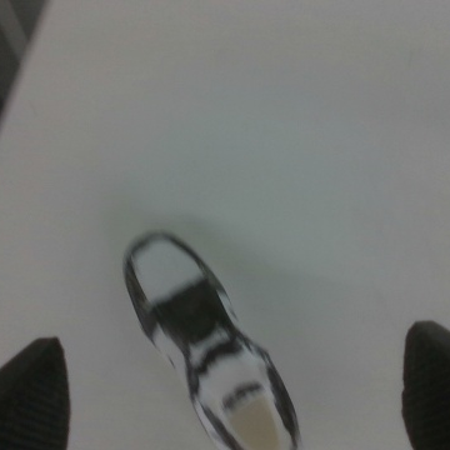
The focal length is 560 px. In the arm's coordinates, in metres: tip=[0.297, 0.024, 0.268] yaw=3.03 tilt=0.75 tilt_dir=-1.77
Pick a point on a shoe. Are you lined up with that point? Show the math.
Shoe: pixel (208, 344)
Spot straight below the gripper: (218, 408)
Gap right in the picture ≈ -0.004 m
Gap up in the picture ≈ 0.033 m
Picture right, in the arm's axes = (cos(yaw), sin(yaw)) = (cos(3.03), sin(3.03)) = (-0.994, 0.111)
Picture up, in the arm's axes = (-sin(yaw), cos(yaw)) = (-0.111, -0.994)
Move = gap right · picture right + gap up · picture up = -0.004 · (-0.994, 0.111) + 0.033 · (-0.111, -0.994) = (0.000, -0.033) m
New position = tip + move = (0.297, 0.024) + (0.000, -0.033) = (0.297, -0.009) m
Length of the move = √(0.000² + (-0.033)²) = 0.033 m
Lined up (within 0.02 m)? 0.033 ≥ 0.02, so no
